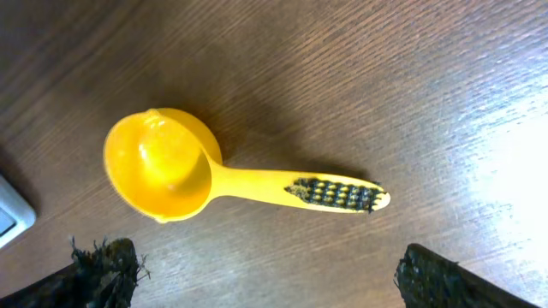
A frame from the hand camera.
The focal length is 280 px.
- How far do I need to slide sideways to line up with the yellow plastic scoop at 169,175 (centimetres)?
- 6.4 centimetres to the left
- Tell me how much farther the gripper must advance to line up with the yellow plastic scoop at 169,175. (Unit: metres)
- 0.081 metres
